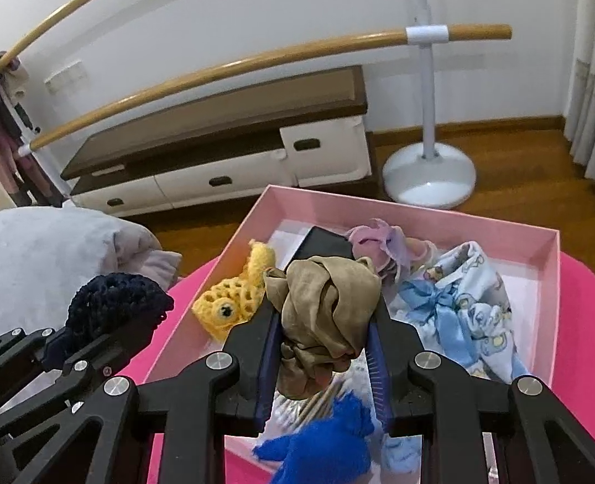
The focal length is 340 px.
**Point to a tan scrunchie, then give the depth in m. Not visible? Then just say can't see it.**
(324, 311), 0.10 m

**Give a pixel on a pink box, and its distance along the optical axis in m. Not visible? Then just say can't see it.**
(548, 297), 0.21 m

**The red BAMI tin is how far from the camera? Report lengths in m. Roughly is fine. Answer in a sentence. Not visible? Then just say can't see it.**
can't see it

